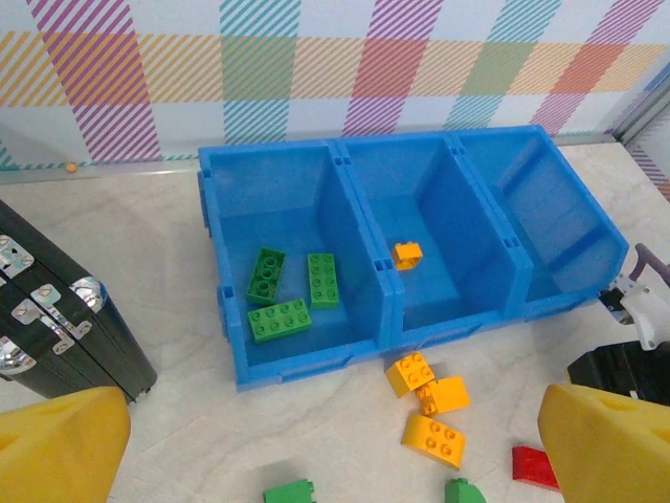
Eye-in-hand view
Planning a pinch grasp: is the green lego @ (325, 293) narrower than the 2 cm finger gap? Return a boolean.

false

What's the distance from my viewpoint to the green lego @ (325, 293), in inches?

The depth is 18.5 in.

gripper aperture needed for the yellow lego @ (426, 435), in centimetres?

My estimate is 3.3 cm.

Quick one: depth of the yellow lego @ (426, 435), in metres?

0.411 m or so.

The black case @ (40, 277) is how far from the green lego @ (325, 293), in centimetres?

Roughly 29.1 cm in a straight line.

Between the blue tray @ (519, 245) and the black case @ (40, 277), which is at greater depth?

The blue tray is the farther one.

